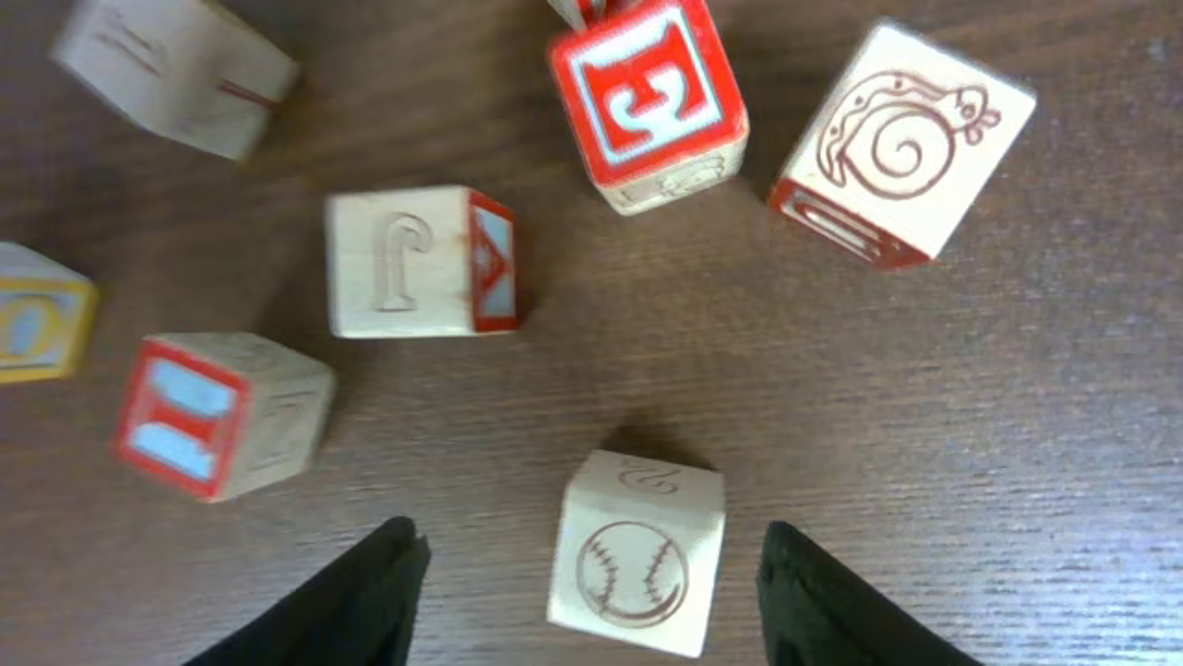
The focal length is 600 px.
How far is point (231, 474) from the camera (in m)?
0.134
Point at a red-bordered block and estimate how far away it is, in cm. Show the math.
Location: (642, 71)
Edge pixels: (570, 117), (725, 60)
Span in pixels = √((725 - 570)² + (117 - 60)²) = 165 px
Actual span ≈ 3.0 cm
Depth = focal length · actual span / span in pixels = 600 · 3.0 / 165 = 10.9 cm
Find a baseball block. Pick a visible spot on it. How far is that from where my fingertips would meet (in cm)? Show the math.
Where the fingertips would meet: at (584, 551), depth ≈ 9.5 cm
Baseball block: at (638, 548), depth ≈ 11.4 cm
Ahead = object depth - fingertip depth = 11.4 - 9.5 = 1.9 cm
Right of the fingertips ≈ 1.0 cm
Down from the fingertips ≈ 0.7 cm
Straight-line distance = √(ahead² + right² + down²) = √(1.9² + 1.0² + 0.7²) = 2.3 cm
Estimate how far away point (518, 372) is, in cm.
15.0
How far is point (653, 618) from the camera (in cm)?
11.4
